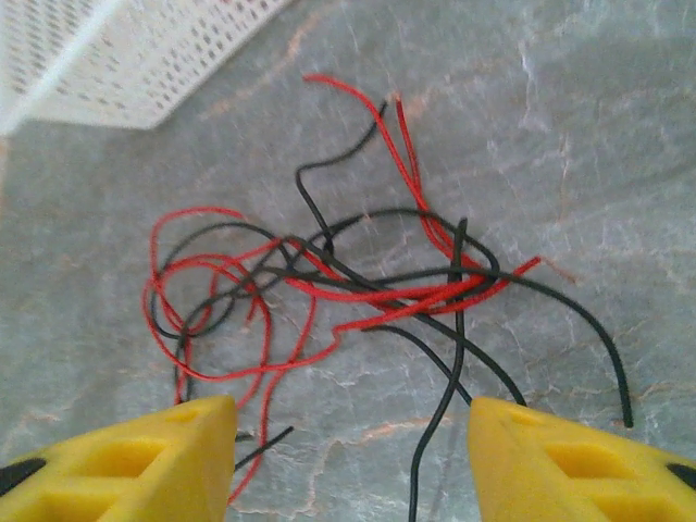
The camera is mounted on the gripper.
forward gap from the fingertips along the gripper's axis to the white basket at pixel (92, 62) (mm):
210
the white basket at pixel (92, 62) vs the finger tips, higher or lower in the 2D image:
higher
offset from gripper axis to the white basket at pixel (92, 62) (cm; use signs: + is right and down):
(-15.6, -6.7)
